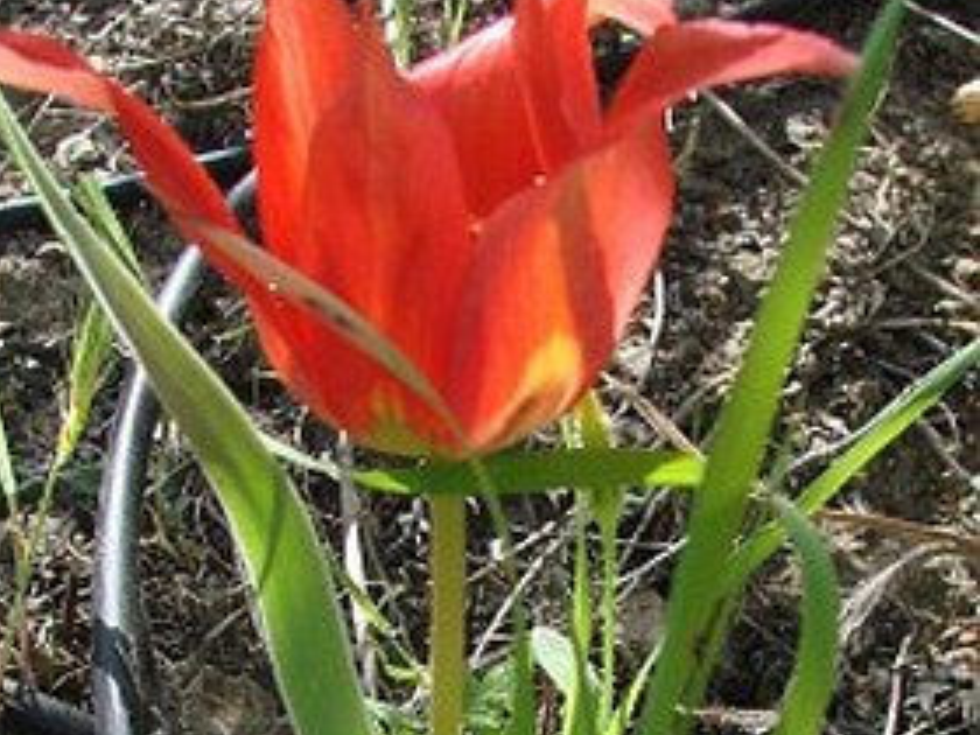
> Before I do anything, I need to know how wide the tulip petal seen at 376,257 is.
2.3 centimetres
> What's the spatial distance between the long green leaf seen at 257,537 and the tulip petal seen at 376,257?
5.2 centimetres
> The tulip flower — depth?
50.6 centimetres
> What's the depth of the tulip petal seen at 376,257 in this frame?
50.7 centimetres
